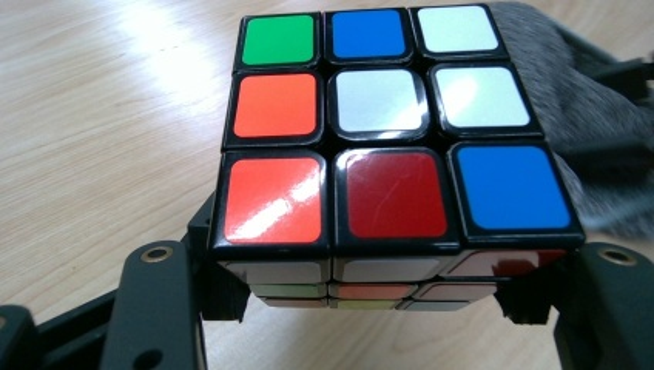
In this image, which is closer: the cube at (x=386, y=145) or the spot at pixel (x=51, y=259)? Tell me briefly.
The cube at (x=386, y=145), it seems.
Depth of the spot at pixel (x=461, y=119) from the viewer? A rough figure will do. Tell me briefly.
71 millimeters, roughly.
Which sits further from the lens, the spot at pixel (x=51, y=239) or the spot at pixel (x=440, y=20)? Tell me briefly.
The spot at pixel (x=51, y=239) is further away.
